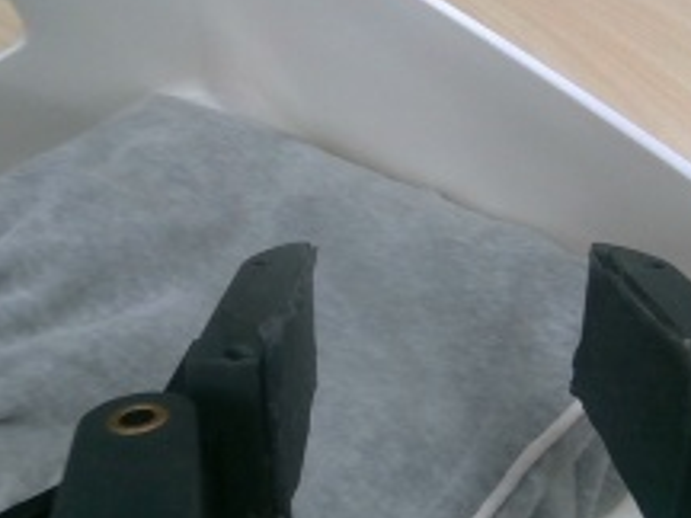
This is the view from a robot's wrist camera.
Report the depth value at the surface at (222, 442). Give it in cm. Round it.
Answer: ~7 cm
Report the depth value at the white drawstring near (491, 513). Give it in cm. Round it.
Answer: ~13 cm
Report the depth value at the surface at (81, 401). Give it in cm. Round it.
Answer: ~17 cm
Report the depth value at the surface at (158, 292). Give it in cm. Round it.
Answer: ~19 cm
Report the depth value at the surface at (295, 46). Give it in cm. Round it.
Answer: ~23 cm
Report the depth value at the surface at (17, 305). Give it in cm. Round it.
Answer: ~17 cm
